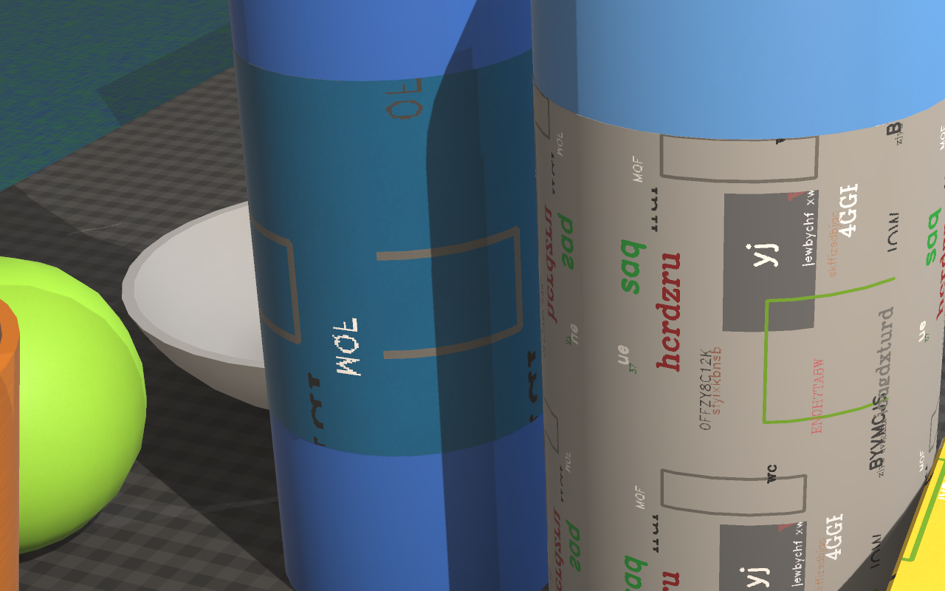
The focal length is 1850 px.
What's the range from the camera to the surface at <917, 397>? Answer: About 31 cm.
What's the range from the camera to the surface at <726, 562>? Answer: About 31 cm.
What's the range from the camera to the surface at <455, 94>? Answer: About 33 cm.
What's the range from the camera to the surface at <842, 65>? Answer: About 27 cm.
